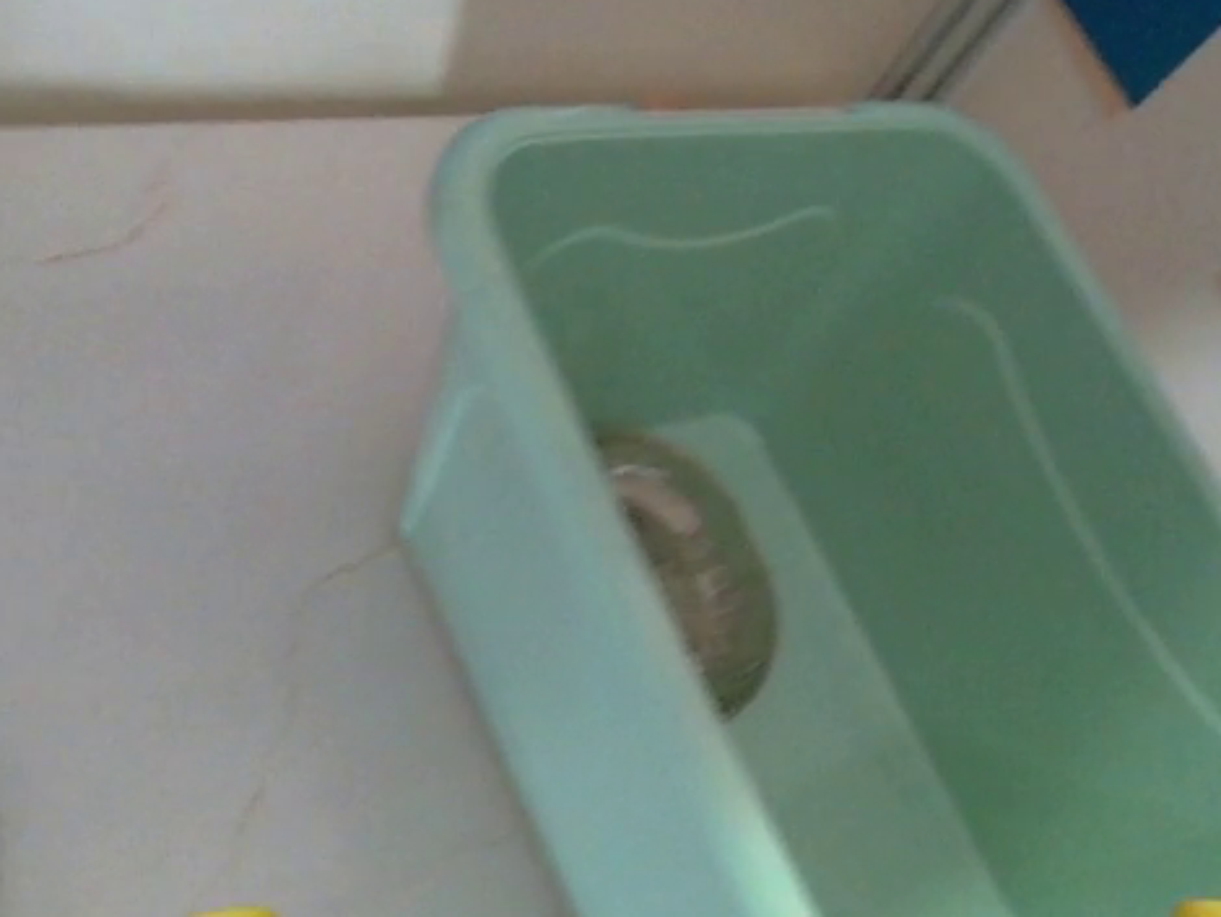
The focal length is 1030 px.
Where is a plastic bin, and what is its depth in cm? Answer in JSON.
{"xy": [876, 897], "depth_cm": 46.5}
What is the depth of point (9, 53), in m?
0.407
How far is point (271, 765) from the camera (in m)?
0.371
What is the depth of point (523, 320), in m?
0.261
